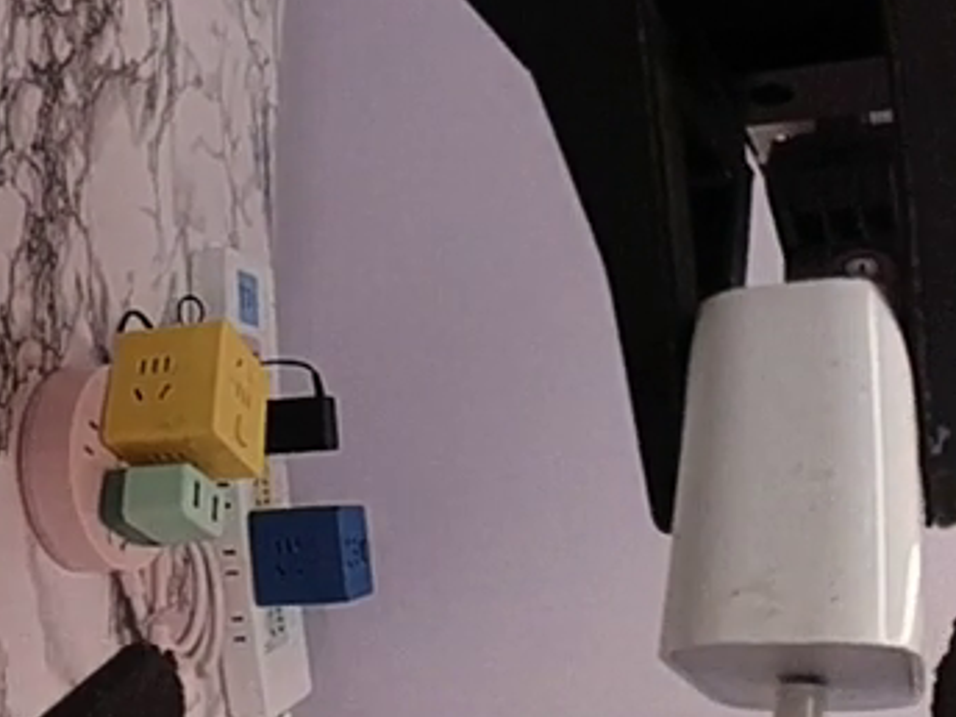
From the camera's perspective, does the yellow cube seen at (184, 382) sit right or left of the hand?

left

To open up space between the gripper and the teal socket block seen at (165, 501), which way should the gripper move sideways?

right

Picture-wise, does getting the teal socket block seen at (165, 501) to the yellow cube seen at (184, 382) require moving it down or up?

up

